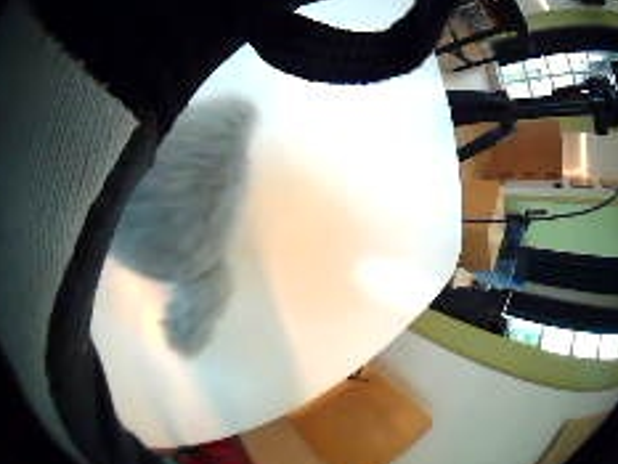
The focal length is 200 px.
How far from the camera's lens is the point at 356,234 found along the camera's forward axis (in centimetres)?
14.2

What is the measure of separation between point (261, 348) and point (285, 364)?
2.8 centimetres

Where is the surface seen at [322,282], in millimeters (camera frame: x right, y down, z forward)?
(9, 34, 133)

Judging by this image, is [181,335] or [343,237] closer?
[181,335]

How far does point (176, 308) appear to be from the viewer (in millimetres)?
92

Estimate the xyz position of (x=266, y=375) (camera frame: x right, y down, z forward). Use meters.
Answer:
(-0.031, 0.105, 0.126)

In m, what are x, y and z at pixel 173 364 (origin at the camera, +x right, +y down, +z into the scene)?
(-0.083, 0.084, 0.095)

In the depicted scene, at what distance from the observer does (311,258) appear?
0.127 meters

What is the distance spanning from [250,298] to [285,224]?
47mm

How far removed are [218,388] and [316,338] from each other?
81 millimetres

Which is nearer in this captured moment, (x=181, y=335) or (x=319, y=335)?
(x=181, y=335)

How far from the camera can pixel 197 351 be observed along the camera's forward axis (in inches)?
3.95

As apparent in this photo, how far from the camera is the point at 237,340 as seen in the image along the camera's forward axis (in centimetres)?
11.1

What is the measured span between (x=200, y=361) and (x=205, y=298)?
1.84 inches

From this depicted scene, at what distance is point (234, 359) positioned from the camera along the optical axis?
0.369 ft

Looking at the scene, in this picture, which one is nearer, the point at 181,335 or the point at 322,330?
the point at 181,335

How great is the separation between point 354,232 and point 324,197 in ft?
0.114

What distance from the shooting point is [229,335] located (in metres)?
0.108

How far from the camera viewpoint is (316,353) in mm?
144

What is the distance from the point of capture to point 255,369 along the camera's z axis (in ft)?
0.398

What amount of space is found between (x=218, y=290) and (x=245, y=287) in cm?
1.5
